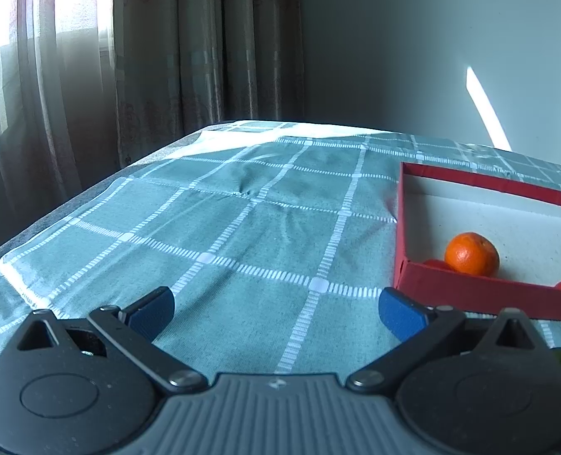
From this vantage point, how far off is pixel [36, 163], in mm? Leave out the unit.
550
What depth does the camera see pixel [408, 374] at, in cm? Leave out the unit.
6.4
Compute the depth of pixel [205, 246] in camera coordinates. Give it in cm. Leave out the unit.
25.2
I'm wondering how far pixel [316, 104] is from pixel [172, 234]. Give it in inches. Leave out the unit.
44.9
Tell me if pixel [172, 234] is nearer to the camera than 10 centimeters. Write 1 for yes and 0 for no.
0
